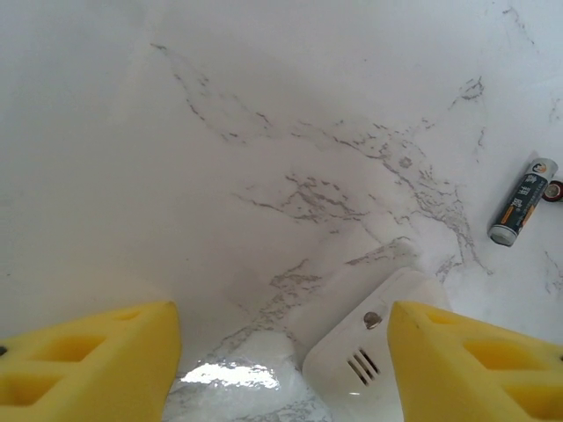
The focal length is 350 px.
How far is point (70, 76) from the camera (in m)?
0.075
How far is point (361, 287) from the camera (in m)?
0.118
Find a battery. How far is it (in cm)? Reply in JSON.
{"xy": [508, 223], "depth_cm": 14.0}
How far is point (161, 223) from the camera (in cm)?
8.7
